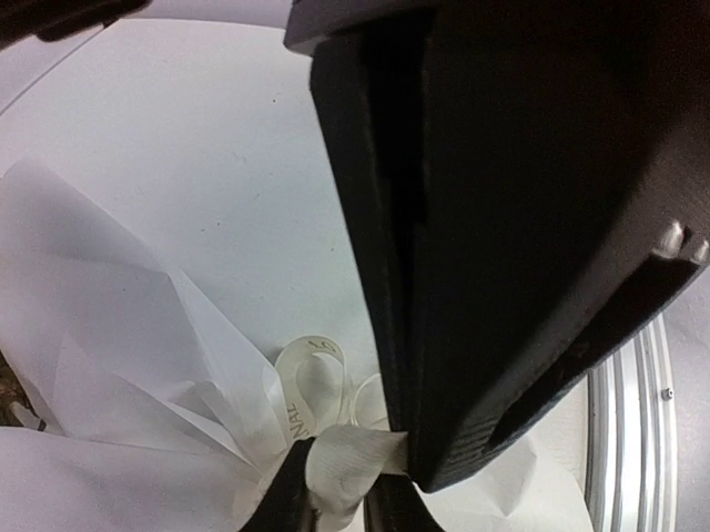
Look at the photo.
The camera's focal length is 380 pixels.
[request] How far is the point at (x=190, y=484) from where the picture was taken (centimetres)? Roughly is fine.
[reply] 18 centimetres from the camera.
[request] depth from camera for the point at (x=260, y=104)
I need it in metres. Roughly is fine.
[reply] 0.37 metres or so.
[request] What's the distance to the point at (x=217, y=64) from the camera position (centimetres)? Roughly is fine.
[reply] Around 41 centimetres.
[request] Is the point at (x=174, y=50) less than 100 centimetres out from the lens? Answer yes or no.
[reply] Yes.
